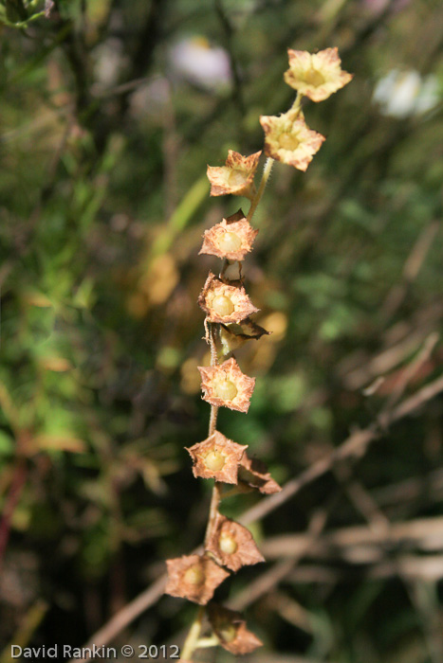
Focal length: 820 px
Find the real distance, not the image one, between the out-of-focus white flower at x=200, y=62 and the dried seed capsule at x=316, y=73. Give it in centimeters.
I get 16.1 cm.
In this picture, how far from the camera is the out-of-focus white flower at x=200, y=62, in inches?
That's 9.6 in.
